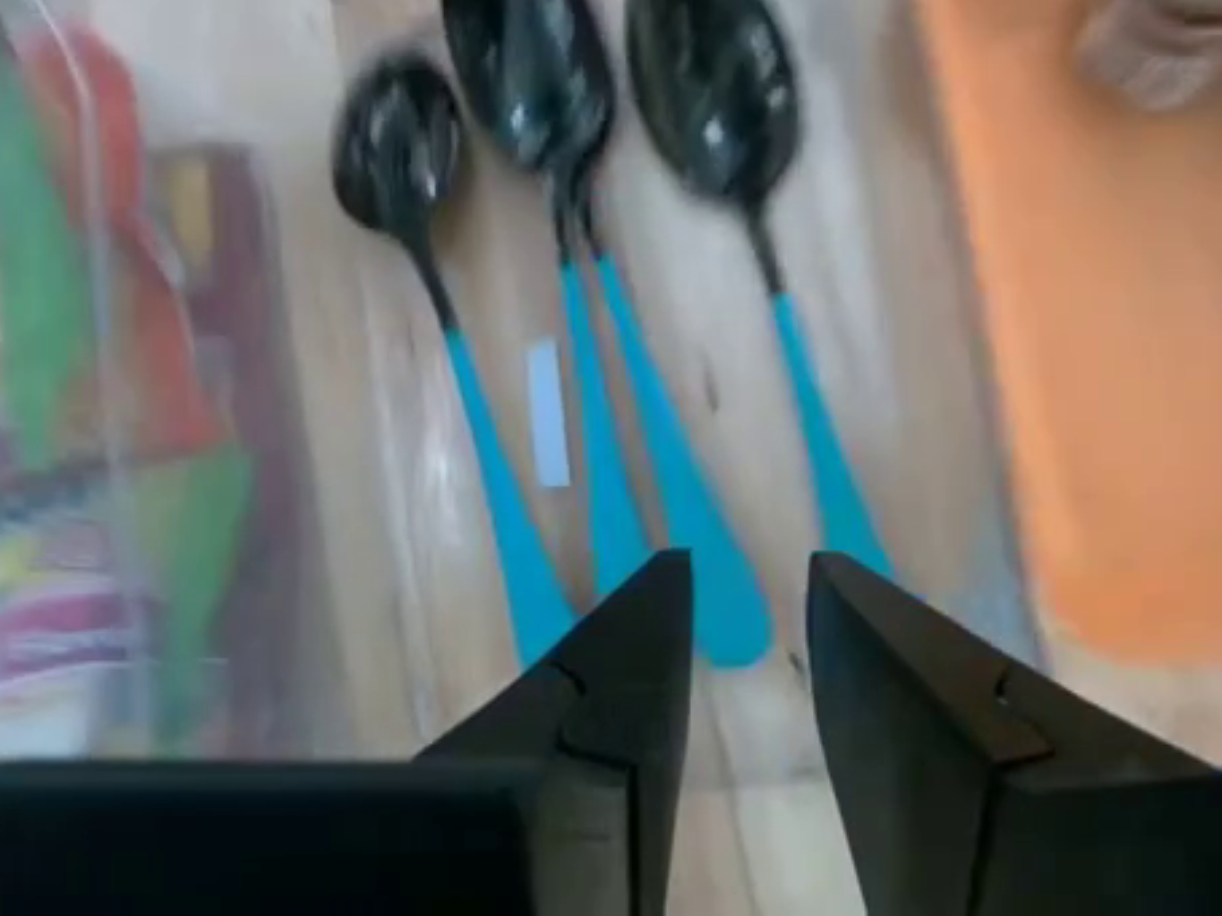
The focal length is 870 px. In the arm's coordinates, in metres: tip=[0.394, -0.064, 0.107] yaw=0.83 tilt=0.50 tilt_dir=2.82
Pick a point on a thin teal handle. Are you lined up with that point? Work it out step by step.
Thin teal handle: pixel (731, 611)
Spot straight below the gripper: (812, 551)
Error right in the image ≈ -0.021 m
Error up in the image ≈ -0.016 m
Image right, in the arm's axes = (cos(yaw), sin(yaw)) = (cos(0.83), sin(0.83)) = (0.675, 0.738)
Image up, in the arm's axes = (-sin(yaw), cos(yaw)) = (-0.738, 0.675)
Move = error right * image right + error up * image up = -0.021 * (0.675, 0.738) + (-0.016) * (-0.738, 0.675) = (-0.002, -0.026) m
Goal = tip + move = (0.394, -0.064) + (-0.002, -0.026) = (0.392, -0.090) m
Length of the move = sqrt((-0.002)^2 + (-0.026)^2) = 0.026 m
Lined up (within 0.02 m)? 0.026 >= 0.02, so no
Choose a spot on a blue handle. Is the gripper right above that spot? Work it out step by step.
Blue handle: pixel (541, 608)
Spot straight below the gripper: (812, 551)
Error right in the image ≈ -0.073 m
Error up in the image ≈ -0.017 m
Image right, in the arm's axes = (cos(yaw), sin(yaw)) = (cos(0.83), sin(0.83)) = (0.675, 0.738)
Image up, in the arm's axes = (-sin(yaw), cos(yaw)) = (-0.738, 0.675)
Move = error right * image right + error up * image up = -0.073 * (0.675, 0.738) + (-0.017) * (-0.738, 0.675) = (-0.037, -0.065) m
Goal = tip + move = (0.394, -0.064) + (-0.037, -0.065) = (0.357, -0.129) m
Length of the move = sqrt((-0.037)^2 + (-0.065)^2) = 0.075 m
Lined up (within 0.02 m)? 0.075 >= 0.02, so no
